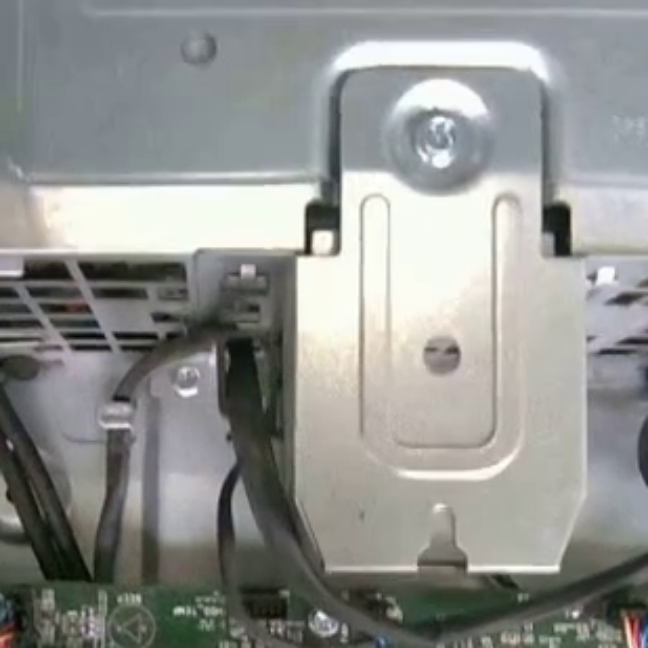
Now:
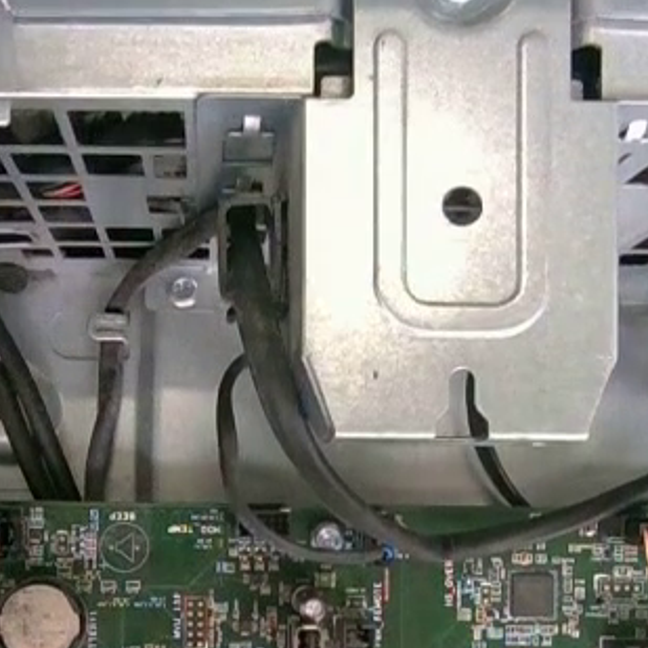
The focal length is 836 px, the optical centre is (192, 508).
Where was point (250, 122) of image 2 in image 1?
[246, 269]
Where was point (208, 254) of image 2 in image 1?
[210, 353]
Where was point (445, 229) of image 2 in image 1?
[426, 378]
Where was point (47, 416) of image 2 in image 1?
[57, 499]
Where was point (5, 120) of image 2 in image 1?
[19, 270]
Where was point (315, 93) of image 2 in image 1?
[306, 250]
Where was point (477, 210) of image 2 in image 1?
[455, 360]
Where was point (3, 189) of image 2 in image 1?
[16, 308]
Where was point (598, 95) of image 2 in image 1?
[568, 251]
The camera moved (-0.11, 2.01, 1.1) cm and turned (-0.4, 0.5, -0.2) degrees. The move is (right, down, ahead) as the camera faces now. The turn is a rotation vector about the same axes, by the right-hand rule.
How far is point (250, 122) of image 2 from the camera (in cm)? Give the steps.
Same point in image 1: (246, 269)
Lens distortion: small
With the camera's turn undone = (246, 269) rotated by (0.4, -0.5, 0.2) degrees = (240, 263)
Disparity in y = 263 - 122 = 141 px
Pixels from centre = 263 - 508 = -245 px
Depth = (focal length * move down - pixels from centre * move ahead) / disparity = (836 * 2.01 - (-245) * 1.1) / 141 = (1680.36 - (-269.5)) / 141 = 1949.86 / 141 = 13.8 cm
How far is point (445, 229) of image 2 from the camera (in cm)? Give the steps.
Same point in image 1: (426, 378)
Lens distortion: small
With the camera's turn undone = (426, 378) rotated by (0.4, -0.5, 0.2) degrees = (419, 373)
Disparity in y = 373 - 229 = 144 px
Pixels from centre = 373 - 508 = -135 px
Depth = (focal length * move down - pixels from centre * move ahead) / disparity = (836 * 2.01 - (-135) * 1.1) / 144 = (1680.36 - (-148.5)) / 144 = 1828.86 / 144 = 12.7 cm
